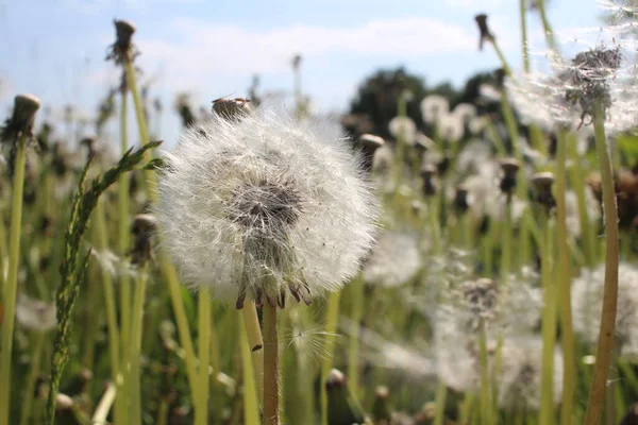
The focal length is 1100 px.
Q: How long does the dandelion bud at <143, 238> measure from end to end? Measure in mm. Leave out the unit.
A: 16
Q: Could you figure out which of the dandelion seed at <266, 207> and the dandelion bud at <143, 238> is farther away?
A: dandelion bud
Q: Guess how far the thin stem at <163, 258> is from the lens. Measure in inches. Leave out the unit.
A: 13.6
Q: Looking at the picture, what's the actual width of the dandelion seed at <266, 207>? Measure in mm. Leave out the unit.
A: 48
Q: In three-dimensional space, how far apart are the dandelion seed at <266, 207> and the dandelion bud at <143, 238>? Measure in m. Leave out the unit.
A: 0.090
